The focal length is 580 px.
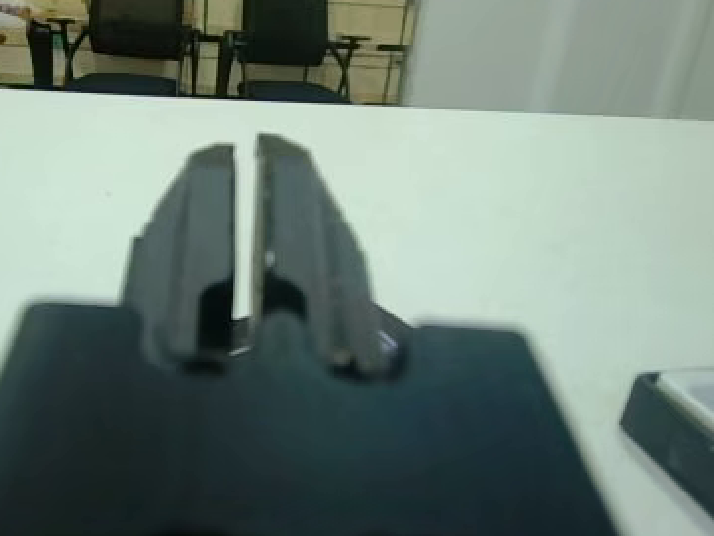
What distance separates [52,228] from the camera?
0.289m

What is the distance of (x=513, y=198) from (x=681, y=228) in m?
0.101

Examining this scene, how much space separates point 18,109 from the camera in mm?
512

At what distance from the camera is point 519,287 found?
0.309 metres

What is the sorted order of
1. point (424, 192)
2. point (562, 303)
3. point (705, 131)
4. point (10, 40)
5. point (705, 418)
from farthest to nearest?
1. point (10, 40)
2. point (705, 131)
3. point (424, 192)
4. point (562, 303)
5. point (705, 418)

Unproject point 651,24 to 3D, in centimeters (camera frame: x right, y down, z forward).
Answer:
(139.3, -117.6, 302.3)

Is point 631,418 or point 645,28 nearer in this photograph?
point 631,418

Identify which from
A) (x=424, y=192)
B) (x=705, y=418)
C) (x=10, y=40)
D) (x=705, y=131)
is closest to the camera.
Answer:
(x=705, y=418)

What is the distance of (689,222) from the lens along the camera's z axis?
43.9 cm

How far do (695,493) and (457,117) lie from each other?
55.1 cm

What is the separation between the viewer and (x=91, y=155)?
408 millimetres

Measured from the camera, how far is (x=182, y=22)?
2672mm

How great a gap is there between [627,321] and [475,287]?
0.064 m

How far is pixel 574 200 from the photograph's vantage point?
453mm

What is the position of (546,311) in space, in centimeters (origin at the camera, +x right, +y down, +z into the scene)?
(8.3, 1.8, 28.9)

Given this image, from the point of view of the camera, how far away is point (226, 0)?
2802mm

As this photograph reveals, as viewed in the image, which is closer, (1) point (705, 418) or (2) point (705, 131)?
(1) point (705, 418)

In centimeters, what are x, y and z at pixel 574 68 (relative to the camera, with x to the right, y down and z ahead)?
(106.0, -99.6, 307.5)

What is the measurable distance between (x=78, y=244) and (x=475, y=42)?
2988 mm

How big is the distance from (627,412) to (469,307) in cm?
8.0

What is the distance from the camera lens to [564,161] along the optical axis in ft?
1.839

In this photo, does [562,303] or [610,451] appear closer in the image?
[610,451]

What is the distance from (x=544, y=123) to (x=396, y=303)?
0.518 metres
